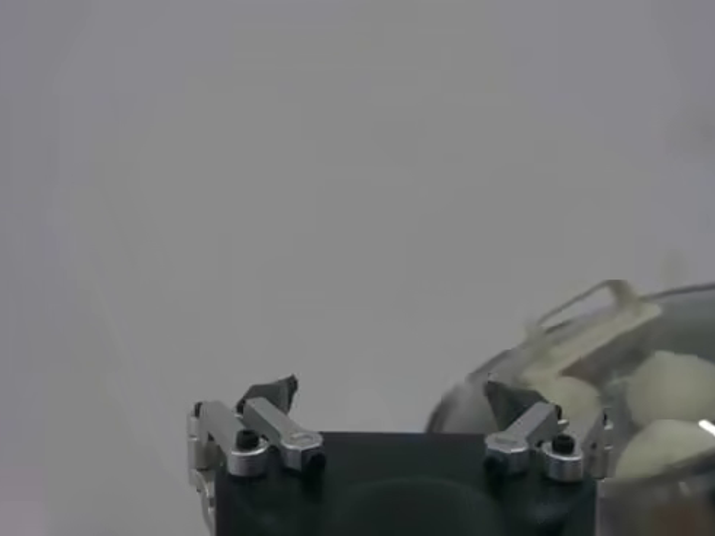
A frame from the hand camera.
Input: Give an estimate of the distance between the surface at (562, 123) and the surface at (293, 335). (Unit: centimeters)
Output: The distance is about 50.5 centimeters.
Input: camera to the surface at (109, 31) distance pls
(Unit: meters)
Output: Looks like 0.659 meters.
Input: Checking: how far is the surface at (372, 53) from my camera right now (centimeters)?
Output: Close to 68.9 centimeters.
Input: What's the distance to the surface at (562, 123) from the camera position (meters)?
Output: I'd say 0.709 meters.
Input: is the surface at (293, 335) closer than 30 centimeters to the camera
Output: no
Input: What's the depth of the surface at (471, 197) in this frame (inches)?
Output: Estimated at 27.5 inches.
